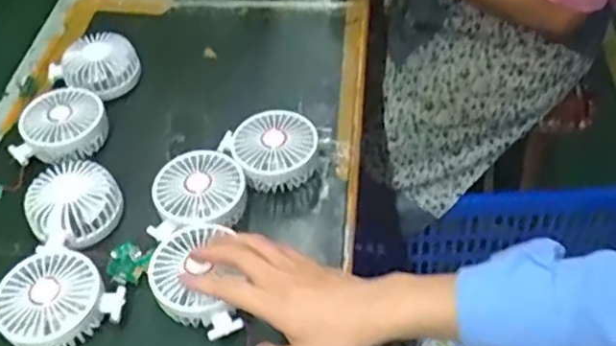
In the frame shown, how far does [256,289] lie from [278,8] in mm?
449

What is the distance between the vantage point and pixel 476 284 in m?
0.470

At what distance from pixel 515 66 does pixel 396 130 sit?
0.183 metres

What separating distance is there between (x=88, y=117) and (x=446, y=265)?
2.314ft

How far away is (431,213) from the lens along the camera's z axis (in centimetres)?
101.7

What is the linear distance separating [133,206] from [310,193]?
0.570 ft

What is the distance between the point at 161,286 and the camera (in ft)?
1.809

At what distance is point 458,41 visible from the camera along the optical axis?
86.4 centimetres

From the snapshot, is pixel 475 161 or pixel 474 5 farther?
pixel 475 161

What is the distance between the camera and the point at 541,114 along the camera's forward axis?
0.975 metres

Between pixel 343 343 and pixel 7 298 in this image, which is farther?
pixel 7 298

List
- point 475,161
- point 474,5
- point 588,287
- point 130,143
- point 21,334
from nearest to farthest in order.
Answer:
point 588,287
point 21,334
point 130,143
point 474,5
point 475,161

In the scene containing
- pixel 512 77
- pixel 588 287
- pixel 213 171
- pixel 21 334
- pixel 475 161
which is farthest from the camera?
pixel 475 161

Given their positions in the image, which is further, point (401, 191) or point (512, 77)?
point (401, 191)

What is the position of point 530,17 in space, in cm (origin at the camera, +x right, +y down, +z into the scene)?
(26.5, -18.6, 77.6)

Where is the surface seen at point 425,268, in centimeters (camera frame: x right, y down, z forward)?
(20.9, 17.1, 116.5)

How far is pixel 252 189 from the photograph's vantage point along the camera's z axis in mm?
654

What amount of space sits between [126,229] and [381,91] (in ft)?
1.475

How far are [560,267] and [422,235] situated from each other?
588mm

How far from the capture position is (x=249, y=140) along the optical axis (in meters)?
0.647

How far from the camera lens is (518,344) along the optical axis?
1.554 ft

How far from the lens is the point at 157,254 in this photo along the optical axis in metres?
0.574

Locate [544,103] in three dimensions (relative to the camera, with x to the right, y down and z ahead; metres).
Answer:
(0.348, -0.102, 0.959)
